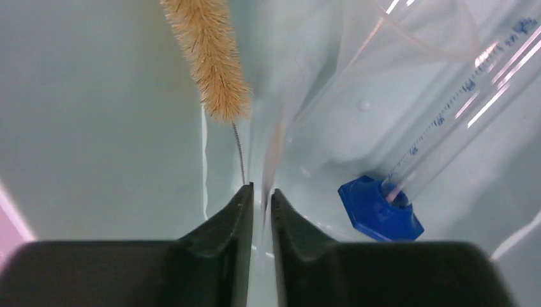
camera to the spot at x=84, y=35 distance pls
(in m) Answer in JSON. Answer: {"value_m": 0.088}
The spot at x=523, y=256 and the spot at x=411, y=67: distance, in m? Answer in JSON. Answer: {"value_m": 0.157}
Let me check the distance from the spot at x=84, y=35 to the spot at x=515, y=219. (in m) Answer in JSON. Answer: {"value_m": 0.249}
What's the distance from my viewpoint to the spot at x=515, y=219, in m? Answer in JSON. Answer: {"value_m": 0.175}
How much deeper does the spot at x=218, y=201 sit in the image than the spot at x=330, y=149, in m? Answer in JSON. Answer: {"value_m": 0.044}
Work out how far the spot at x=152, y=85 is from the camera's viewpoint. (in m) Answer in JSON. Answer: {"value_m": 0.125}
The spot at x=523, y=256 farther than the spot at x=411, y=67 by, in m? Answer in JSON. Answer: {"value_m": 0.040}
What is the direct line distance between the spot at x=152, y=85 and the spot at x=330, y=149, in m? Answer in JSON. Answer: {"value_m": 0.122}
